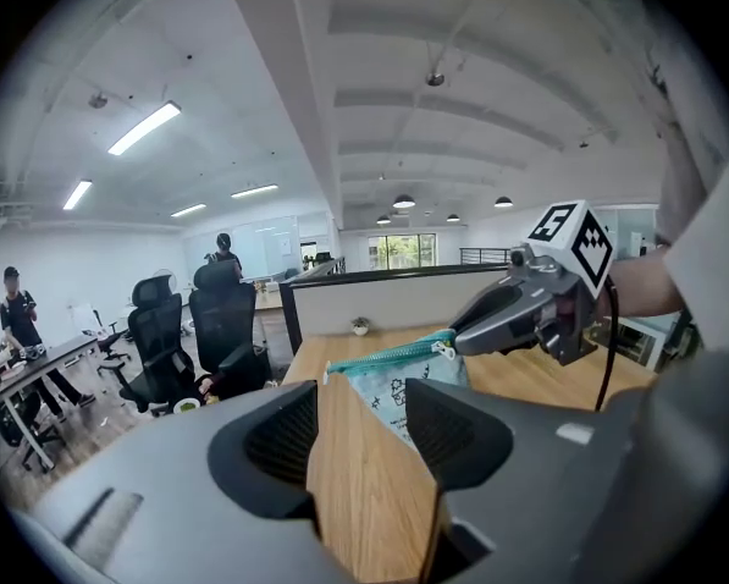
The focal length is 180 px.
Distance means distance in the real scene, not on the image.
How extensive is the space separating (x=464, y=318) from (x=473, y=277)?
798mm

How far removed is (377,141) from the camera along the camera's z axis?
136.87 inches

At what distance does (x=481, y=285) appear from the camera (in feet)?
2.845

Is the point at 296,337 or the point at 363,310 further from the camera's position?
the point at 296,337

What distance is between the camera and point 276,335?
9.233 ft

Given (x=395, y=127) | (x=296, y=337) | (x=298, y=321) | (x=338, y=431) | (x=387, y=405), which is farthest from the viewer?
(x=395, y=127)

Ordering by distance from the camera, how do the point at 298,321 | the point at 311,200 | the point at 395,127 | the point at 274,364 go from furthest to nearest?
1. the point at 311,200
2. the point at 395,127
3. the point at 274,364
4. the point at 298,321

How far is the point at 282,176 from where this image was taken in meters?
4.482

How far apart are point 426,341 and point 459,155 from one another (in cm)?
566.5

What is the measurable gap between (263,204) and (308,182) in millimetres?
1497

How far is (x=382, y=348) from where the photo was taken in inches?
27.54

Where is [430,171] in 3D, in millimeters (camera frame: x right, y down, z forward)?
(1979, -3623, 4774)

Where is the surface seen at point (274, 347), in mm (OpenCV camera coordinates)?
(-1310, 807, 2442)

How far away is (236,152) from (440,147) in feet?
15.574

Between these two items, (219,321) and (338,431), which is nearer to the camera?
(338,431)

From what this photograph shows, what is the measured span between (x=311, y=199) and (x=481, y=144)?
187.01 inches

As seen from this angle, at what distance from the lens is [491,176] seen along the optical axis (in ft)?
15.240

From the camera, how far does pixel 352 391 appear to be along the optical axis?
0.476 meters

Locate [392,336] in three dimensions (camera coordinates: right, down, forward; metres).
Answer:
(0.124, 0.198, 0.794)

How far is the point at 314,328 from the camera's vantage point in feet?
2.772

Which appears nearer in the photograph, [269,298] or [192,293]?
[192,293]

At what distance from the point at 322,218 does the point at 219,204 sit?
11.086 feet

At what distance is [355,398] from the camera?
1.473 feet
